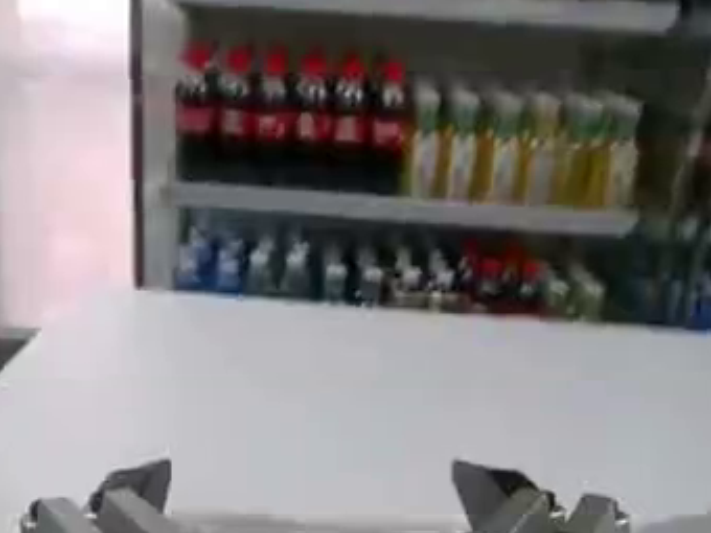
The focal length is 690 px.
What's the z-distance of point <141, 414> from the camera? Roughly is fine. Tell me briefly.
Depth: 0.4 m.
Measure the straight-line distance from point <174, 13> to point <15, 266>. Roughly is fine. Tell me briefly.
Roughly 1.1 m.
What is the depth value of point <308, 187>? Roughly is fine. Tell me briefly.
Looks like 1.3 m.
